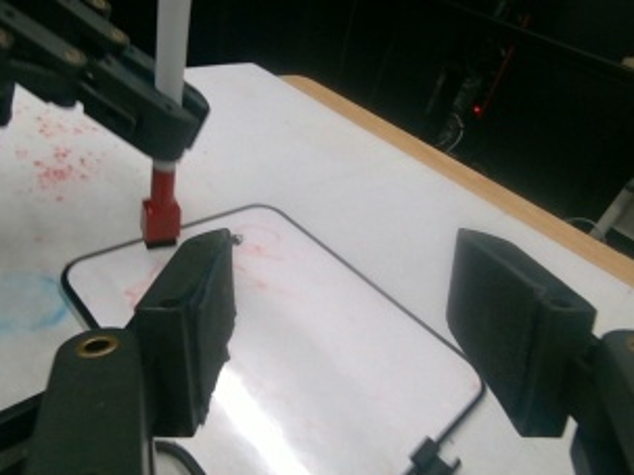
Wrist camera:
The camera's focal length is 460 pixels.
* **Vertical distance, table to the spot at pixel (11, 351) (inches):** 0.0
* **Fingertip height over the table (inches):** 4.9
